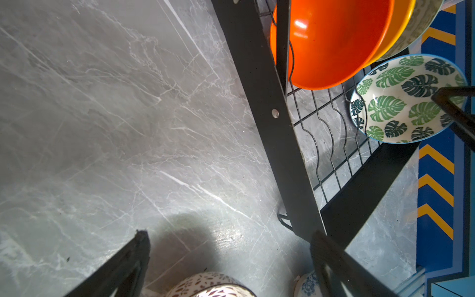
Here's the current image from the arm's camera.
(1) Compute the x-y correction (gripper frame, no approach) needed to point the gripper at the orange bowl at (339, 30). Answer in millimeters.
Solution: Move 115 mm to the right and 112 mm up.
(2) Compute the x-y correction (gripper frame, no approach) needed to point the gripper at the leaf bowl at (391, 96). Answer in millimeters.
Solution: The in-plane displacement from the gripper axis to the leaf bowl at (391, 96) amounts to 272 mm to the right and 31 mm up.
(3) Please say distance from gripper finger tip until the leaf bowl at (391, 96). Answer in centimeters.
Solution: 35.5 cm.
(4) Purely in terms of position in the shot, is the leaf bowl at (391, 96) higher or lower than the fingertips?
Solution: The leaf bowl at (391, 96) is higher in the shot.
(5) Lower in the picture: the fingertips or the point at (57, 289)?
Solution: In the picture, the point at (57, 289) appears lower than the fingertips.
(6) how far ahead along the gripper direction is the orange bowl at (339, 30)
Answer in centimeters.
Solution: Still 15.0 cm.
